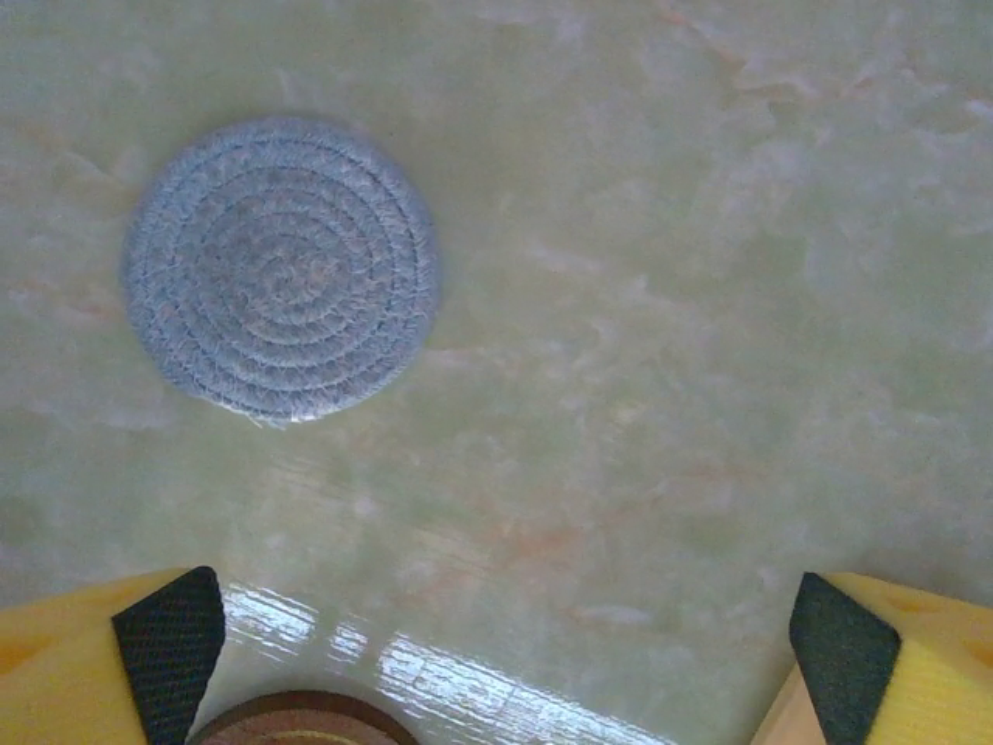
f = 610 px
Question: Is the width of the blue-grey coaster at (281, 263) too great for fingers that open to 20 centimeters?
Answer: no

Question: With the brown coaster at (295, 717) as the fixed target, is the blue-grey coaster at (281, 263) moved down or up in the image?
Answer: down

